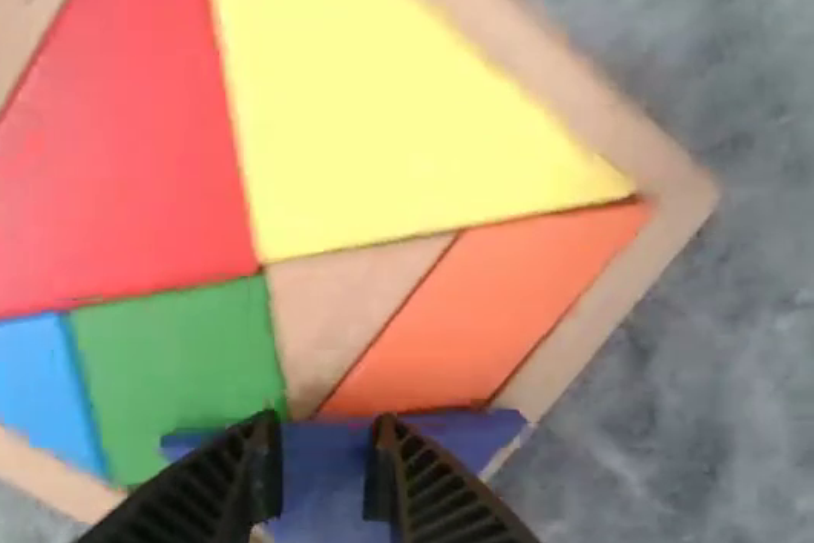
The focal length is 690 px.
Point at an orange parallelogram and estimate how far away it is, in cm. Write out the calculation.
Pixel: (477, 318)
Edges: (434, 267), (531, 352)
Span in pixels = sqrt((531 - 434)**2 + (352 - 267)**2) = 129 px
True span ~ 2.5 cm
Distance = focal length * true span / span in pixels = 690 * 2.5 / 129 = 13.4 cm
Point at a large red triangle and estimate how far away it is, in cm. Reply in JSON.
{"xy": [95, 172], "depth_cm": 11.5}
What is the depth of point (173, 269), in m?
0.120
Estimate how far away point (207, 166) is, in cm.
11.6
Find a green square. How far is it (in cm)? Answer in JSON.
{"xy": [178, 362], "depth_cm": 12.5}
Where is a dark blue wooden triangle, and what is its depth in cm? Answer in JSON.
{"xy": [324, 511], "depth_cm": 13.6}
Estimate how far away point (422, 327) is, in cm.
12.7
